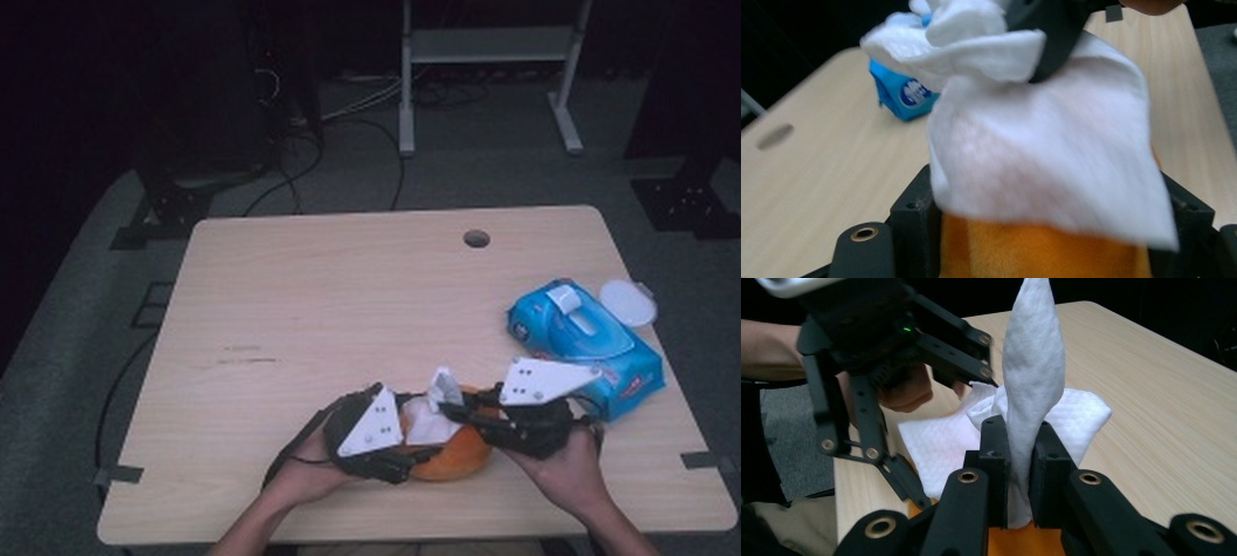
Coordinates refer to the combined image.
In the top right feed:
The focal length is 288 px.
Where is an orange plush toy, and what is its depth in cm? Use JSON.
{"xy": [1042, 270], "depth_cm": 6.9}
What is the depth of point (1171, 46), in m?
0.301
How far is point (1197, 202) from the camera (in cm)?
7.4
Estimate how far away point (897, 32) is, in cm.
8.0
